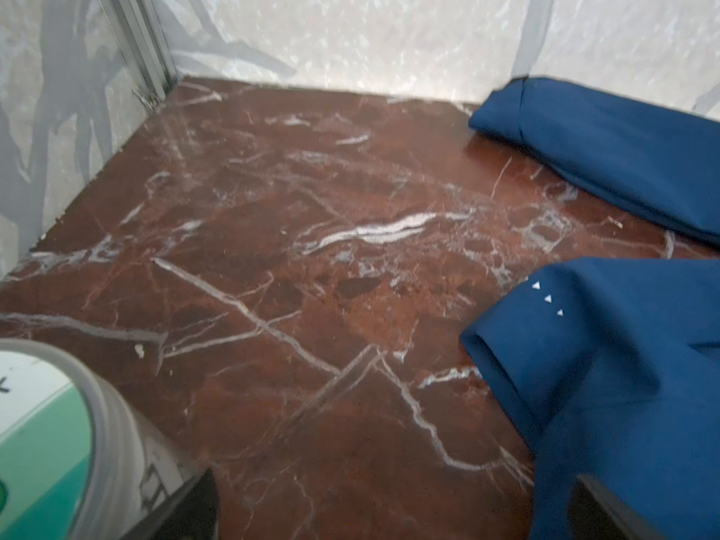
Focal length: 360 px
Ignoring left-right and up-down, how far ahead of the fingers along the gripper's pointing direction is the blue cloth at pixel x=718, y=384, in m? Just the number.
Answer: 0.049
In image terms, is the blue cloth at pixel x=718, y=384 left of the end effector? Write 1 for yes and 0 for no.
Answer: 0
